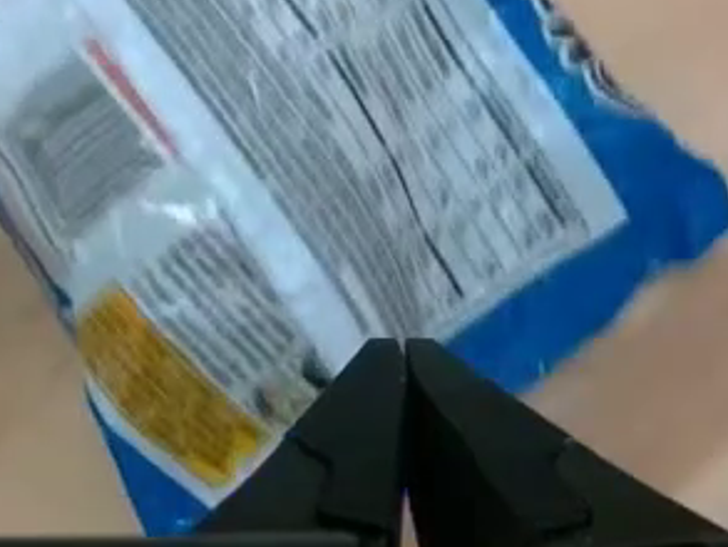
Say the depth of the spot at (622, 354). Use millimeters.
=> 162 mm
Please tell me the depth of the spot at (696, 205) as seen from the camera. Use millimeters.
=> 155 mm
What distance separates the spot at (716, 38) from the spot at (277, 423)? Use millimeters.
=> 126 mm
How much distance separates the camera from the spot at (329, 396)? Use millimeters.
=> 86 mm
